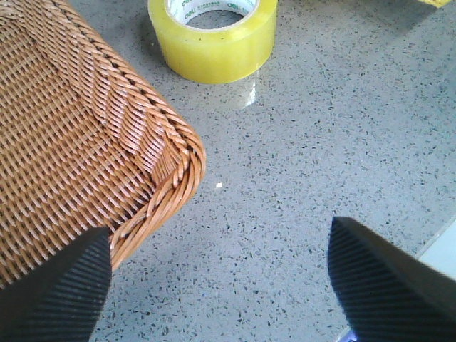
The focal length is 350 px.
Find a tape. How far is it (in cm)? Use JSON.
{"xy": [212, 36], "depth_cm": 28.0}
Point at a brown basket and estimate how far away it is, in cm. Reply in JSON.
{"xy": [79, 142], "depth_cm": 28.7}
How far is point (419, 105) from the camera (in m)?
0.289
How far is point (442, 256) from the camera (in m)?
0.237
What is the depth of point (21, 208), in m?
0.262
